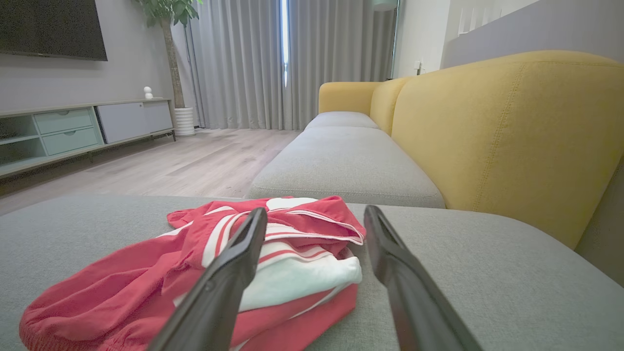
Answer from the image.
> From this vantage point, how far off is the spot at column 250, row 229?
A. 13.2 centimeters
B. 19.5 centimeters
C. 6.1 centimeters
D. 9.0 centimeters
D. 9.0 centimeters
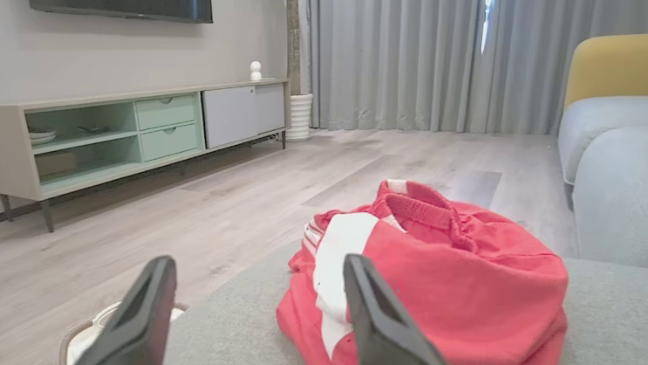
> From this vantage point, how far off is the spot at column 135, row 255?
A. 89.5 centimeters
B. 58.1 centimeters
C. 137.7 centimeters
C. 137.7 centimeters
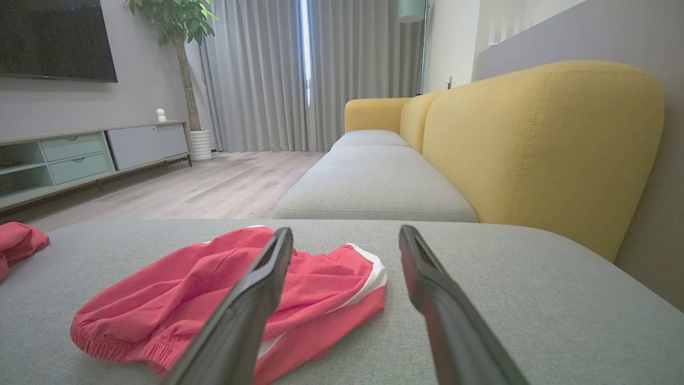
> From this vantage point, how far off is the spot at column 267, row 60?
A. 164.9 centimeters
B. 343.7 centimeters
B. 343.7 centimeters
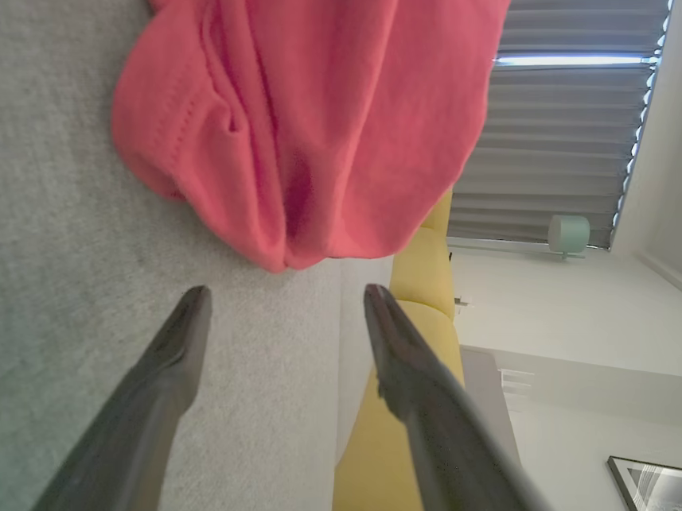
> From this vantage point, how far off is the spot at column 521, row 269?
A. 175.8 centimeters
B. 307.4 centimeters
B. 307.4 centimeters
